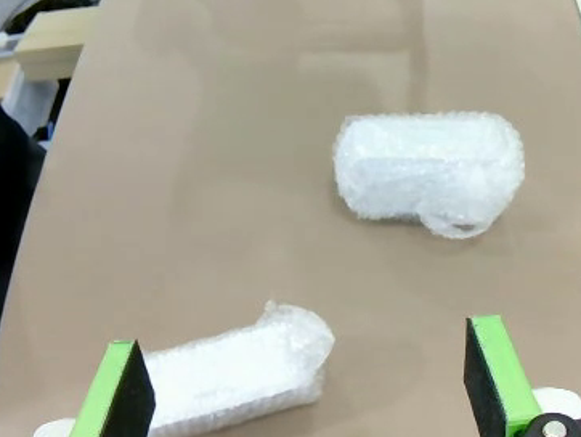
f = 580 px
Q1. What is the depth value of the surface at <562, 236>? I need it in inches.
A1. 19.6 inches.

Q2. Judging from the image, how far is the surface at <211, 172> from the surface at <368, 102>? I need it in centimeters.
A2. 17.4 centimeters.

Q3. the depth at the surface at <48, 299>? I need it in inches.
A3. 20.3 inches.

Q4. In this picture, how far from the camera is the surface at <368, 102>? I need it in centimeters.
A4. 58.2 centimeters.

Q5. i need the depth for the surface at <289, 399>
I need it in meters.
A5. 0.403 meters.

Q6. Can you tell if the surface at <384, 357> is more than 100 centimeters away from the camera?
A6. No.

